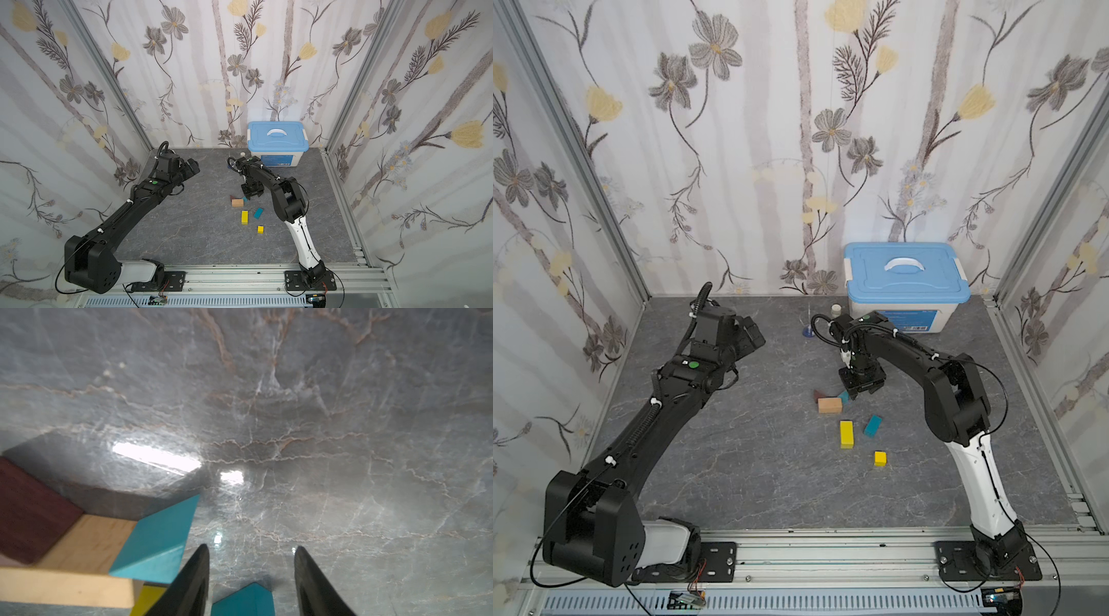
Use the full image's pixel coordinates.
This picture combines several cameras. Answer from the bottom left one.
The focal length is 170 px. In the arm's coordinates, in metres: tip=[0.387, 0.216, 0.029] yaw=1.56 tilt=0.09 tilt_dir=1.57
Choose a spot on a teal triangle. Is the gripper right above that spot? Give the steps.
Teal triangle: pixel (159, 542)
Spot straight below the gripper: (248, 527)
Offset right in the image: about -0.043 m
Offset up in the image: about 0.019 m, after correcting for the viewing angle (in raw pixels, the point is below the landing spot)
Image right, in the arm's axes = (cos(yaw), sin(yaw)) = (cos(1.56), sin(1.56)) = (0.011, 1.000)
Image up, in the arm's axes = (-sin(yaw), cos(yaw)) = (-1.000, 0.011)
Move = offset right * image right + offset up * image up = -0.043 * (0.011, 1.000) + 0.019 * (-1.000, 0.011) = (-0.019, -0.043) m
New position = tip + move = (0.387, 0.216) + (-0.019, -0.043) = (0.368, 0.173) m
Distance to move = sqrt((-0.019)^2 + (-0.043)^2) = 0.047 m
Lined up (within 0.02 m)? 0.047 >= 0.02, so no
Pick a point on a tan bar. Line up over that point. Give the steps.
Tan bar: pixel (88, 547)
Spot straight below the gripper: (248, 527)
Offset right in the image: about -0.081 m
Offset up in the image: about 0.012 m, after correcting for the viewing angle (in raw pixels, the point is below the landing spot)
Image right, in the arm's axes = (cos(yaw), sin(yaw)) = (cos(1.56), sin(1.56)) = (0.011, 1.000)
Image up, in the arm's axes = (-sin(yaw), cos(yaw)) = (-1.000, 0.011)
Move = offset right * image right + offset up * image up = -0.081 * (0.011, 1.000) + 0.012 * (-1.000, 0.011) = (-0.013, -0.081) m
New position = tip + move = (0.387, 0.216) + (-0.013, -0.081) = (0.374, 0.135) m
Distance to move = sqrt((-0.013)^2 + (-0.081)^2) = 0.082 m
Lined up before the move (within 0.02 m)? 0.082 >= 0.02, so no
